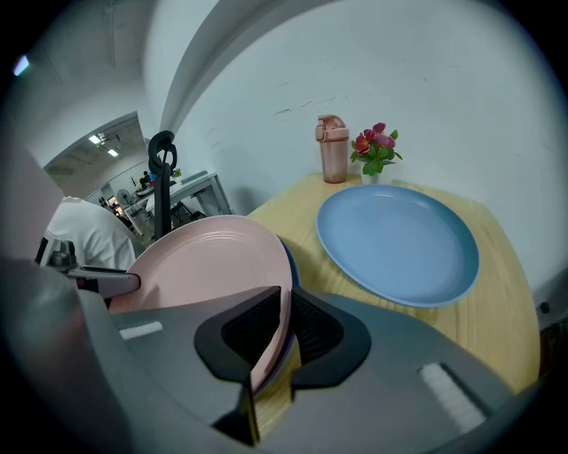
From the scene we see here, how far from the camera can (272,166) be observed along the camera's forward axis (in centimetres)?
60.4

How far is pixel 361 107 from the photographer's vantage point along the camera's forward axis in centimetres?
27.0

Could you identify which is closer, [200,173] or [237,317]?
[237,317]

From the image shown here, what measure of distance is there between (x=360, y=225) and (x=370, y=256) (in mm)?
64

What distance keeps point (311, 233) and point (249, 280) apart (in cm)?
12.6

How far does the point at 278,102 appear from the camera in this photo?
39.9cm

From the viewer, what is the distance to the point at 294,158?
0.507 meters

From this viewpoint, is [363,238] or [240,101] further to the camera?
[240,101]

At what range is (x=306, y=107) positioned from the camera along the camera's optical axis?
36.0 cm

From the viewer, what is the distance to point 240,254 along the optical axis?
0.160m

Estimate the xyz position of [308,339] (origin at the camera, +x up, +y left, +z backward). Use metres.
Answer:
(-0.080, -0.016, -0.072)

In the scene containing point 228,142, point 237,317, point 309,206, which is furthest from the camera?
point 228,142

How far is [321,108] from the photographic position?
0.336 m

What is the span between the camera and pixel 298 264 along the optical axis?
0.583ft

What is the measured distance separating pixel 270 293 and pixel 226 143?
2.930ft

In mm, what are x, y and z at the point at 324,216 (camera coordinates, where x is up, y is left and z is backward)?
(8, -63, -208)

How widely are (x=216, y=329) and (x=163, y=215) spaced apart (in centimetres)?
50.7

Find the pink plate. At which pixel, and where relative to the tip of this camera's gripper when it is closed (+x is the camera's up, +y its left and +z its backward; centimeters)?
(205,265), offset (-0.6, 10.0, -5.2)
